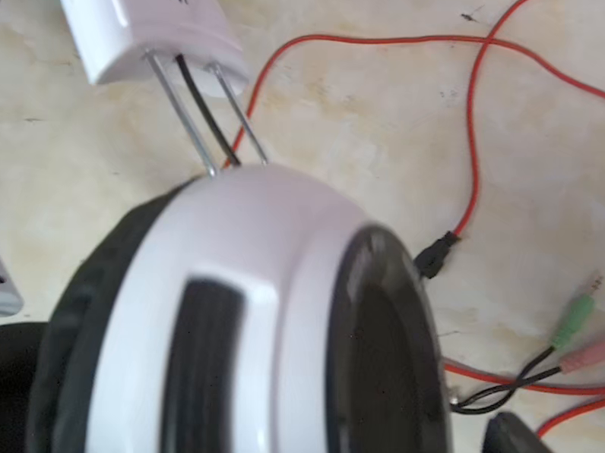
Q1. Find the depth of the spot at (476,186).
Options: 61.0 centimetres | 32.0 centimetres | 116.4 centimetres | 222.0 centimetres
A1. 32.0 centimetres

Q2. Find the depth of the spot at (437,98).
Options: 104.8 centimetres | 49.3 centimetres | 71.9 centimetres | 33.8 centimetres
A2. 33.8 centimetres

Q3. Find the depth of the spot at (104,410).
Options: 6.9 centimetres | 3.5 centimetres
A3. 6.9 centimetres

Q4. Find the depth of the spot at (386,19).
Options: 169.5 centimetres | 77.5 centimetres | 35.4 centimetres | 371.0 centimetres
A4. 35.4 centimetres

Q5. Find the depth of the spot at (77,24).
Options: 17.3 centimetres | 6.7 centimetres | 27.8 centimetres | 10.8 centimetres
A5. 10.8 centimetres

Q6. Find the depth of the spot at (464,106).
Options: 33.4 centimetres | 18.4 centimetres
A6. 33.4 centimetres

